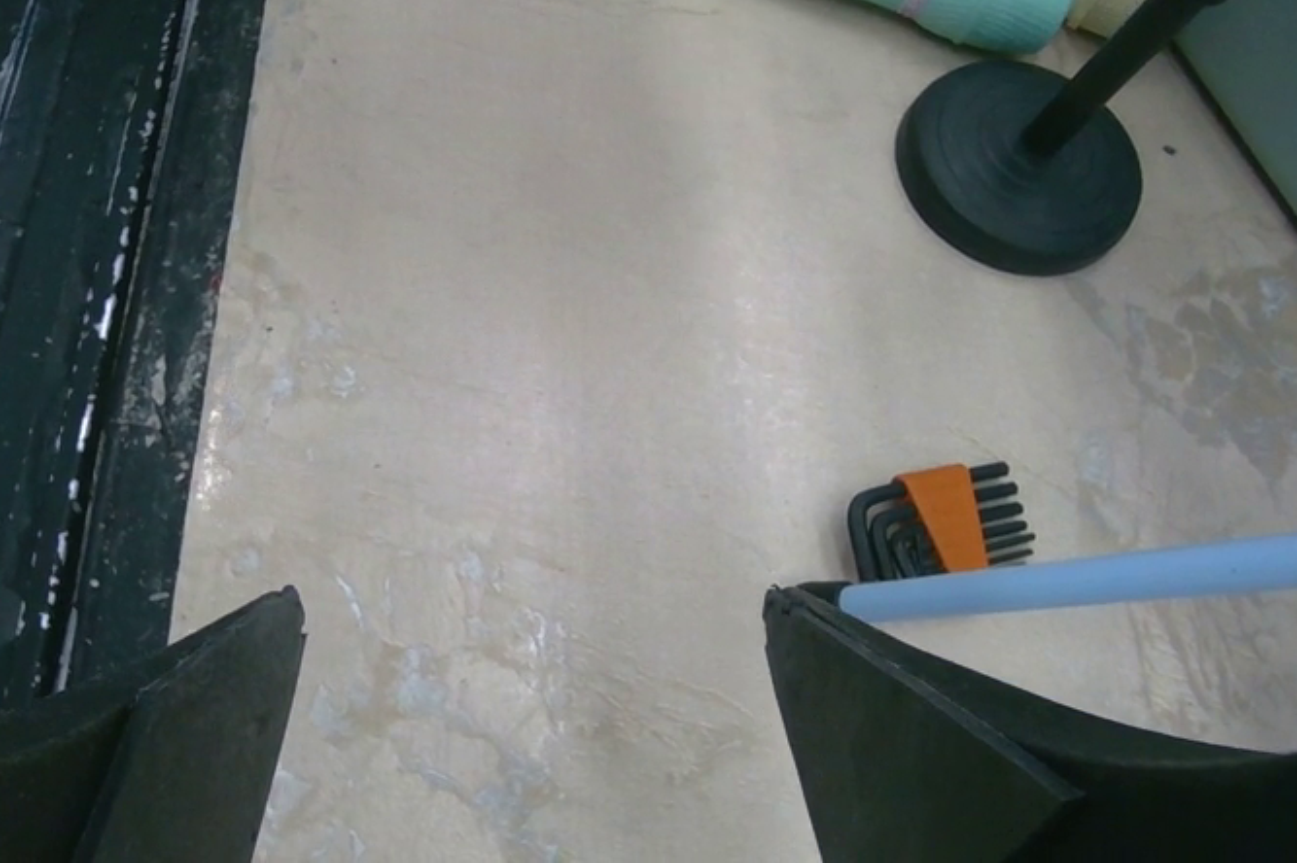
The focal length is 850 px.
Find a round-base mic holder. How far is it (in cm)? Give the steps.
Position in the image: (1031, 210)
Edges: (919, 97), (1117, 241)
Span in the image = √((1117 - 919)² + (241 - 97)²) = 245 px
Physical span ≈ 10.6 cm
Depth = focal length · physical span / span in the image = 850 · 10.6 / 245 = 36.8 cm
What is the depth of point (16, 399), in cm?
31.3
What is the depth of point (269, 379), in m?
0.327
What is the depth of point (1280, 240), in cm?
38.8
